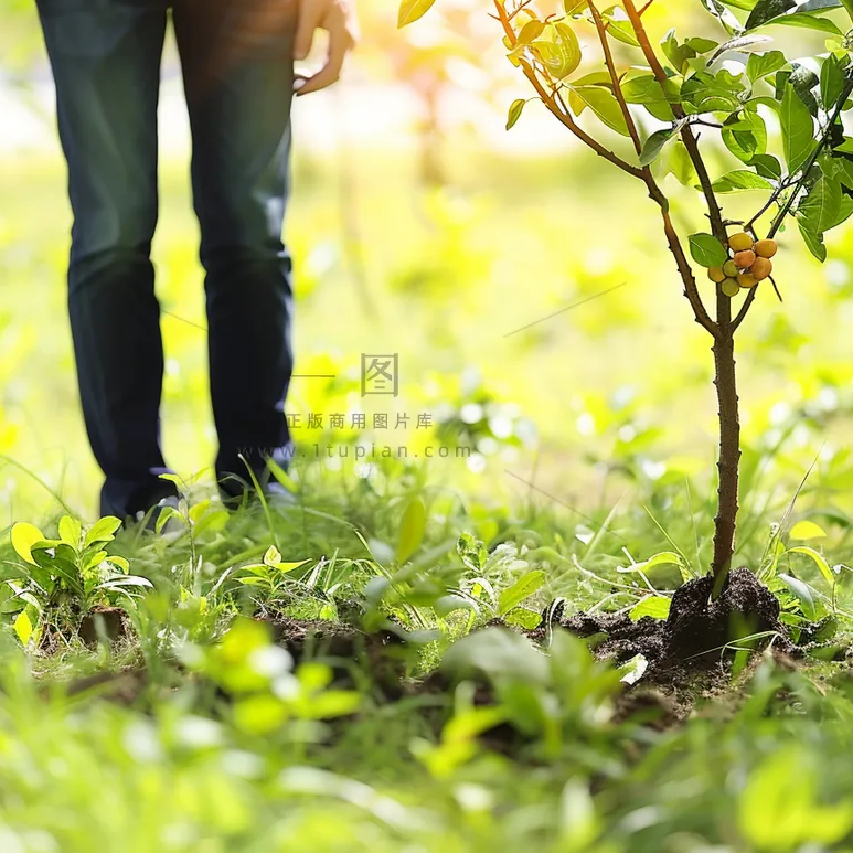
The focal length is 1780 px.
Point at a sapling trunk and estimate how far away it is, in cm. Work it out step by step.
Pixel: (726, 447)
Opposite edges: (718, 595), (726, 299)
Span in the image = √((726 - 718)² + (595 - 299)²) = 296 px
Physical span ≈ 50.3 cm
Depth = focal length · physical span / span in the image = 1780 · 50.3 / 296 = 302.5 cm
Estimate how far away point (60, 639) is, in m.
3.108
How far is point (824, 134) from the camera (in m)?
2.876
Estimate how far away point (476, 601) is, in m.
3.149
